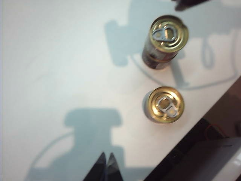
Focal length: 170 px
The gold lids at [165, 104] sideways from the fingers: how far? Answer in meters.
0.070 m to the right, roughly.
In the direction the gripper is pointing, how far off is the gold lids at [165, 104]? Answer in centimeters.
It's 14.6 cm.
